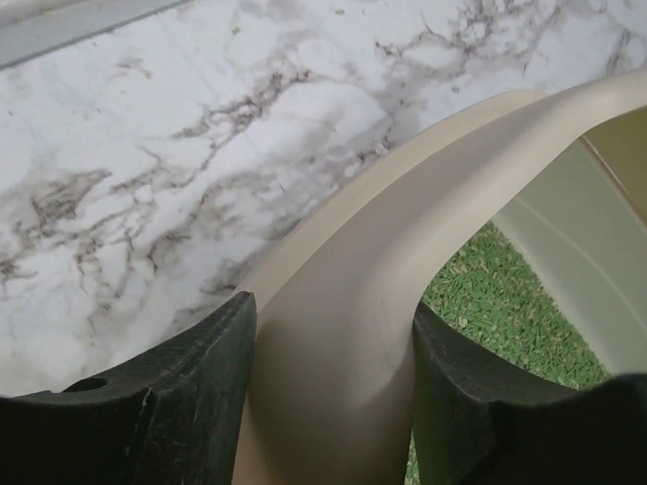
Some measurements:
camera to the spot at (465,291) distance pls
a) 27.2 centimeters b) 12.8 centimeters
a) 27.2 centimeters
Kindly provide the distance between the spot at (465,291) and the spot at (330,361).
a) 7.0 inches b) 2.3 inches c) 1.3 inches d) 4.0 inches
a) 7.0 inches
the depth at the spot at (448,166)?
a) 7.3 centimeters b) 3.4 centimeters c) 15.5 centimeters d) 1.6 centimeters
c) 15.5 centimeters
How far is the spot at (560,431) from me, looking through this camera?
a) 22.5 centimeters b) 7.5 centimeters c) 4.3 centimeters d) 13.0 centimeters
c) 4.3 centimeters
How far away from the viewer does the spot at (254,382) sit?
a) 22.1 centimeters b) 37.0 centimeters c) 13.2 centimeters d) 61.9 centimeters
c) 13.2 centimeters
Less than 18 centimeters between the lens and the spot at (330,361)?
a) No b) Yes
b) Yes
